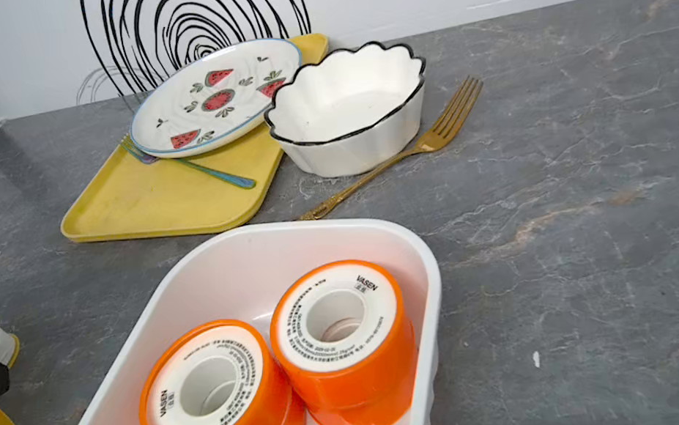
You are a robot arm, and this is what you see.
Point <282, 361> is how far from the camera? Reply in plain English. The range from the camera to point <282, 361> is 9.1 inches.
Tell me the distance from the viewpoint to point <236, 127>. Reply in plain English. The camera is separated from point <236, 127> by 20.2 inches.
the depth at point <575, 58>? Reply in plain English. From where the picture was taken, point <575, 58> is about 17.1 inches away.
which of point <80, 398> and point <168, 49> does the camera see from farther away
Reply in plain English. Of point <80, 398> and point <168, 49>, the one farther from the camera is point <168, 49>.
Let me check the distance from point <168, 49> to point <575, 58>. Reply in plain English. The segment joining point <168, 49> and point <575, 58> has a length of 19.7 inches.
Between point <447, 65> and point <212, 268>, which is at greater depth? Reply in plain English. Of the two, point <447, 65> and point <212, 268>, the farther is point <447, 65>.
